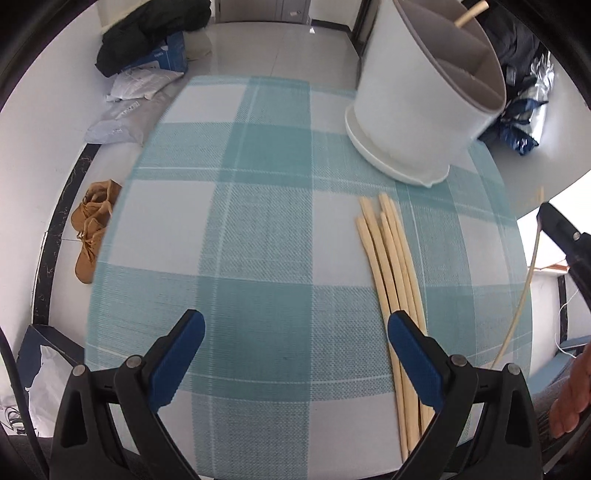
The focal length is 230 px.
Could you tell me how far apart the spot at pixel column 304, row 435 and the checked cloth near column 229, row 229 really are, in centimeters? No need to be exact. Tell me briefly. The distance is about 14 centimeters.
So how far away from us is the white utensil holder near column 414, row 111 in this picture, in centimeters? No need to be exact. Tell me briefly. Close to 11 centimeters.
From where the camera stands, is the spot at pixel column 187, row 253 or the spot at pixel column 184, row 165 closer? Tell me briefly. The spot at pixel column 187, row 253.
Give me the depth of the checked cloth near column 229, row 229. [centimeters] No need to be exact. Tell me briefly. Its depth is about 15 centimeters.
